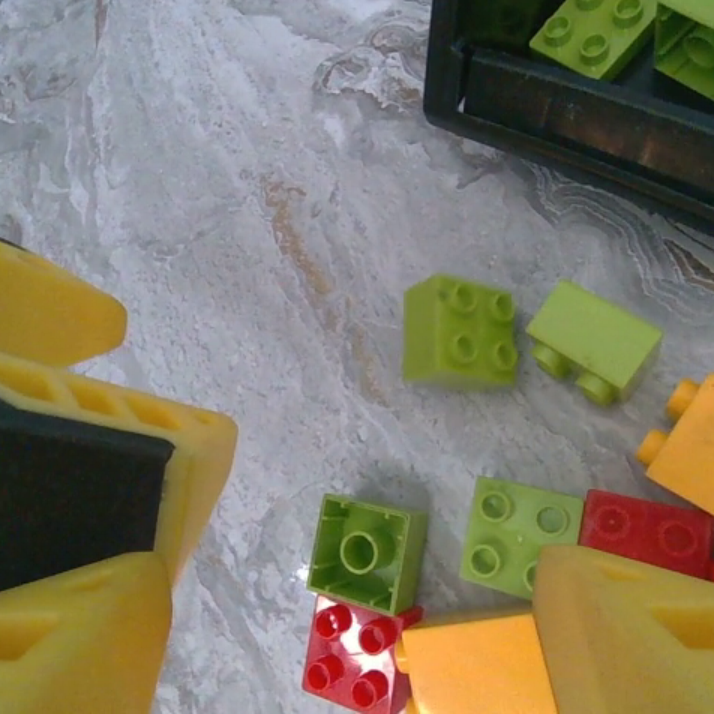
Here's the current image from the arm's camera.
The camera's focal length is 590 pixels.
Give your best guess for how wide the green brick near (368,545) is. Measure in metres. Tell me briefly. Something like 0.035 m.
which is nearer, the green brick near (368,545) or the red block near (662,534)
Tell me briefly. The red block is the nearer one.
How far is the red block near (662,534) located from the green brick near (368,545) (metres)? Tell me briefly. It comes to 0.089 m.
